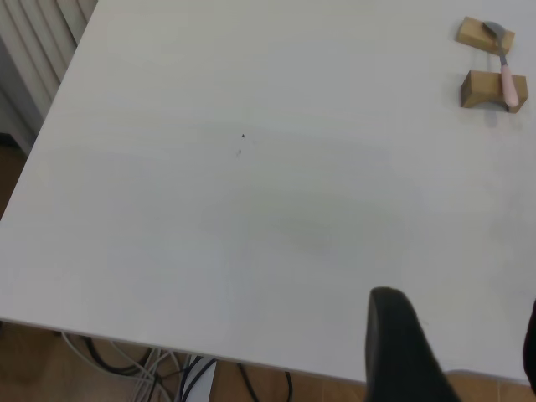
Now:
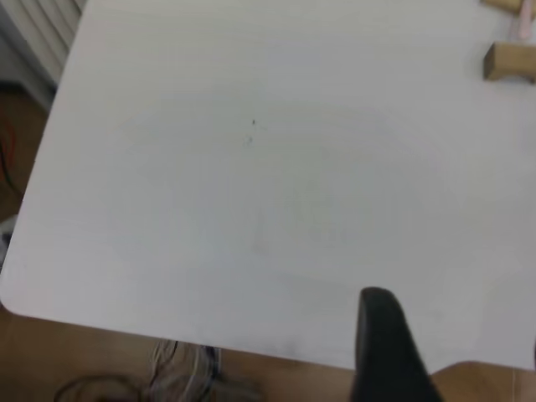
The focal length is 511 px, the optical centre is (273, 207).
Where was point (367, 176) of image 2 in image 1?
[352, 189]
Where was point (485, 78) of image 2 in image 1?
[461, 105]
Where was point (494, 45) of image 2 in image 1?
[470, 74]
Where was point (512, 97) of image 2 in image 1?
[488, 122]
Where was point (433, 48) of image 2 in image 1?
[412, 78]
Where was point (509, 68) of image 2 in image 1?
[484, 93]
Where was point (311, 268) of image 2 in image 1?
[297, 276]
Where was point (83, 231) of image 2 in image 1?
[66, 237]
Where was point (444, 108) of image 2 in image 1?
[424, 130]
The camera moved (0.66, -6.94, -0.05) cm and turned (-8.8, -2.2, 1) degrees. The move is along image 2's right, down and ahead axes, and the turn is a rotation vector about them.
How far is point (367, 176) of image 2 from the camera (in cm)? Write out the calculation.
Same point in image 1: (352, 189)
Lens distortion: small
Corrected for the turn = (352, 189) rotated by (8.8, 2.2, -1) degrees = (373, 107)
Disparity in y = 107 - 176 = -69 px
Pixels from centre = 107 - 207 = -100 px
Depth = (focal length × move down - pixels from centre × move ahead) / disparity = (511 × (-6.94) - (-100) × (-0.05)) / (-69) = (-3546.34 - 5) / (-69) = -3551.34 / (-69) = 51.5 cm
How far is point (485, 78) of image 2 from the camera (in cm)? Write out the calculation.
Same point in image 1: (461, 105)
Lens distortion: small
Corrected for the turn = (461, 105) rotated by (8.8, 2.2, -1) degrees = (490, 14)
Disparity in y = 14 - 78 = -64 px
Pixels from centre = 14 - 207 = -193 px
Depth = (focal length × move down - pixels from centre × move ahead) / disparity = (511 × (-6.94) - (-193) × (-0.05)) / (-64) = (-3546.34 - 9.65) / (-64) = -3555.99 / (-64) = 55.6 cm
